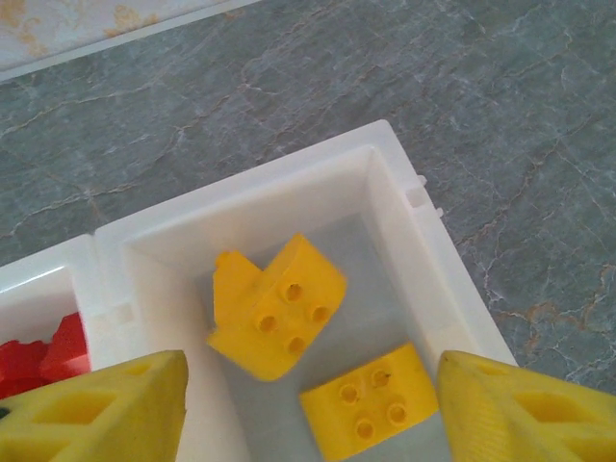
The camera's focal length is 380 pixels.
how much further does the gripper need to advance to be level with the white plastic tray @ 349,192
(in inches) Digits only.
3.8
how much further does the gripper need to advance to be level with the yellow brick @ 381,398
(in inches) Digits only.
2.0
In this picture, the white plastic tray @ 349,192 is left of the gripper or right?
right
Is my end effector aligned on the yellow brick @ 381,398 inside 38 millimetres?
no
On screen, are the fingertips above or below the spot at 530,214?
below
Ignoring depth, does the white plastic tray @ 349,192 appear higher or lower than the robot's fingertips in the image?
higher
